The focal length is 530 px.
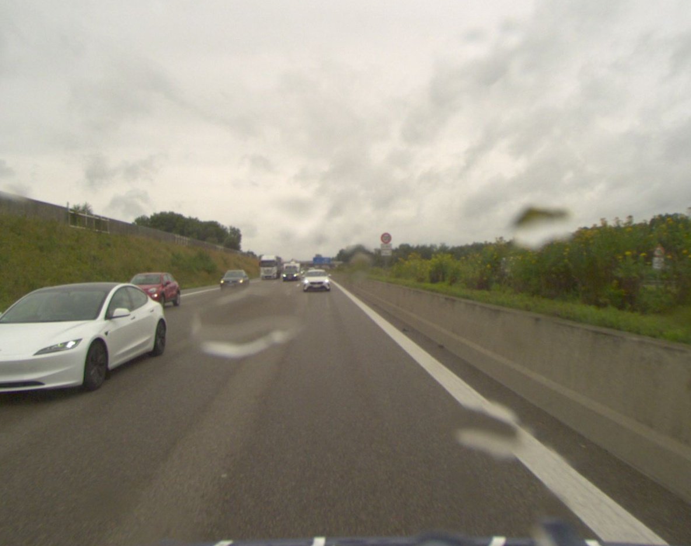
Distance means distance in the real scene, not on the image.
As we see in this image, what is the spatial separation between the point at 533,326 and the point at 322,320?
10349 mm

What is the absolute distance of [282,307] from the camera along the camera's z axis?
22.5 m

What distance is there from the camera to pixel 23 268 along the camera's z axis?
3219 centimetres

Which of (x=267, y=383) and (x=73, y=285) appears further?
(x=73, y=285)

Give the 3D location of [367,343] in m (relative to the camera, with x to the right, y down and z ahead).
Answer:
(0.43, 1.51, 11.53)

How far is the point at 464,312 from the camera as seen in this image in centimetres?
892

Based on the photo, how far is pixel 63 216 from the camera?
2017 inches

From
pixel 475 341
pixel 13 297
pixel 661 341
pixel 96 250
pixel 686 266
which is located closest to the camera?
pixel 661 341

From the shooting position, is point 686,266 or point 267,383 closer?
point 686,266

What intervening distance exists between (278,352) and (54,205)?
47.6m

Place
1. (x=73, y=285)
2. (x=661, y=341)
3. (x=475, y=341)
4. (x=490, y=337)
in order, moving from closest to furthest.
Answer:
(x=661, y=341) < (x=490, y=337) < (x=475, y=341) < (x=73, y=285)

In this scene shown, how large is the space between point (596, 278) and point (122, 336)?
288 inches

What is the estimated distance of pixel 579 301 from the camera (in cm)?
887

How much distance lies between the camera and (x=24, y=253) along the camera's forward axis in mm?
34851

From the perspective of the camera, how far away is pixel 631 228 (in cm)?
780

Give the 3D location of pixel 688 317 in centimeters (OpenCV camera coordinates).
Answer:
(379, 50, 611)

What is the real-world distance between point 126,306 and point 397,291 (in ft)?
31.8

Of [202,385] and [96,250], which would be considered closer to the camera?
[202,385]

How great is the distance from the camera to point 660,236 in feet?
24.3

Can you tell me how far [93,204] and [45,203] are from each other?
12.8 meters

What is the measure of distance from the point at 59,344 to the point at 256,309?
15116 millimetres

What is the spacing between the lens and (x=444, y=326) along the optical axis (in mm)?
10190

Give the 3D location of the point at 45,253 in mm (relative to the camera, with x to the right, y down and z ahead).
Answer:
(-22089, -1431, 37849)
